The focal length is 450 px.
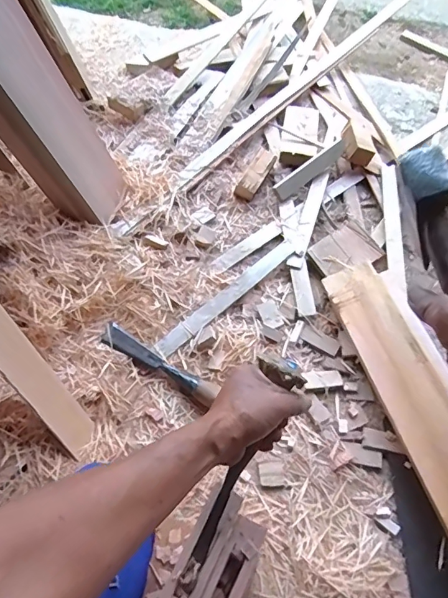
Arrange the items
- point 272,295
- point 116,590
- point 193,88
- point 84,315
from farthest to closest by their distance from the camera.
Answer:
point 193,88, point 272,295, point 84,315, point 116,590

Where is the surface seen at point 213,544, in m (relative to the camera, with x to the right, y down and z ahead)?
(-0.011, 0.263, 0.485)

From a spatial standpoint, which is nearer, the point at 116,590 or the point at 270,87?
the point at 116,590

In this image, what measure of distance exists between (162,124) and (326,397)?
700 millimetres

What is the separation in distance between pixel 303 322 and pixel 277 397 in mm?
370

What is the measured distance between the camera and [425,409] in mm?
694

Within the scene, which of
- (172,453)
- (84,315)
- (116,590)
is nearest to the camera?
(172,453)

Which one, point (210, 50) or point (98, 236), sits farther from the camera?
point (210, 50)

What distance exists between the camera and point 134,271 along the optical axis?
0.815m

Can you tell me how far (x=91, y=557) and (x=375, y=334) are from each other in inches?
22.83

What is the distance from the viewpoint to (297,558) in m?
0.633

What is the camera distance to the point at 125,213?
2.955 feet

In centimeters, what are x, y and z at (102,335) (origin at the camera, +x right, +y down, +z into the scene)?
(-20.9, 6.3, 77.9)

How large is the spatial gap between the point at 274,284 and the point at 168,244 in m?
0.220

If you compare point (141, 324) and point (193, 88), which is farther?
point (193, 88)

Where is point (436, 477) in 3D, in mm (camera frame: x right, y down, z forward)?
(311, 261, 662)

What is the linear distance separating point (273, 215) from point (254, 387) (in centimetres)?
56.0

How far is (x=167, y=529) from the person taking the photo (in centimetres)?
59.2

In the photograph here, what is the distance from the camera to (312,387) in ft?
2.481

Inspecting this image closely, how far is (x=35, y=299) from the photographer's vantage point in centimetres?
71.9

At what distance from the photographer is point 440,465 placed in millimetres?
665

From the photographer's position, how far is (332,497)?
0.682 m

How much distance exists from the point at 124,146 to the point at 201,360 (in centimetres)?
53.9
